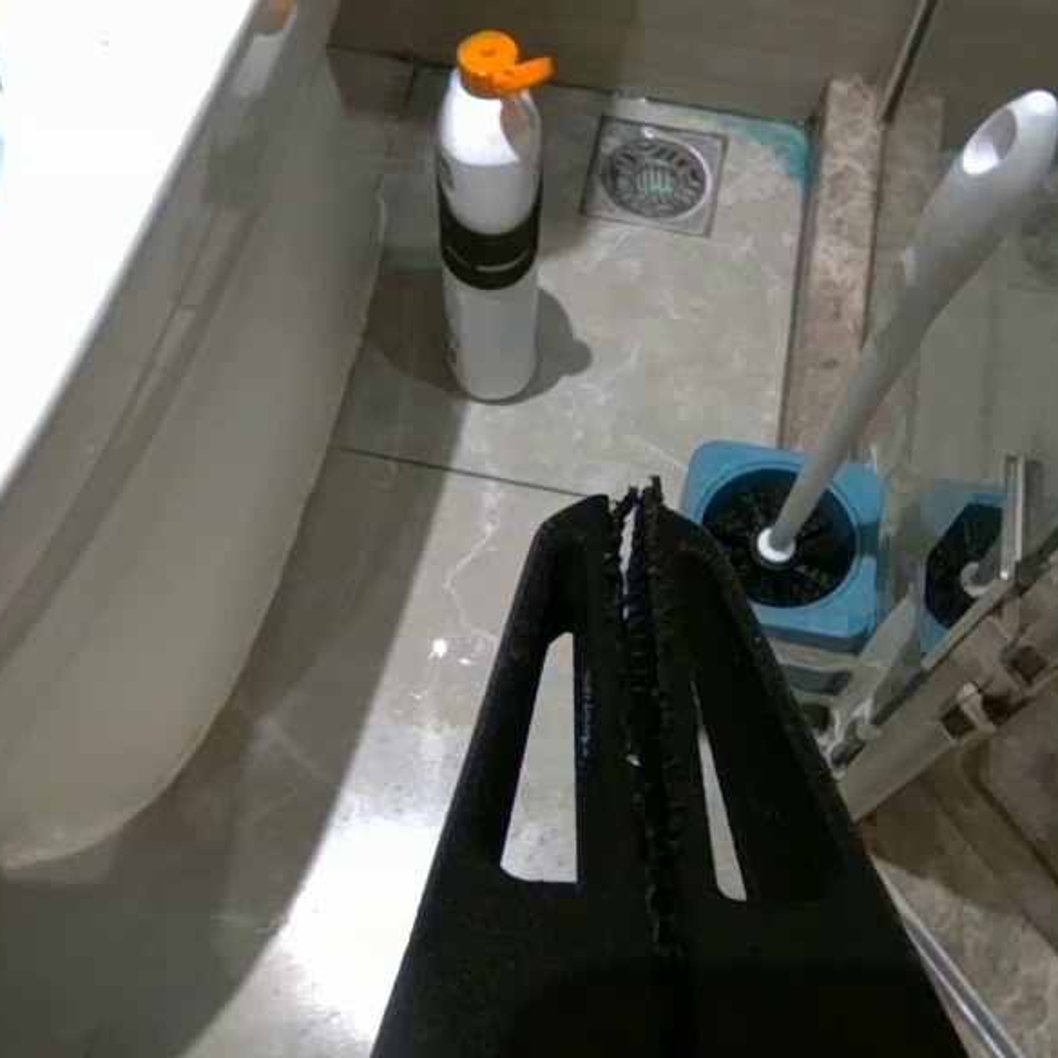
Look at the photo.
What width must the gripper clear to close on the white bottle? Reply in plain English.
Side to side, the width of the white bottle is about 0.055 m.

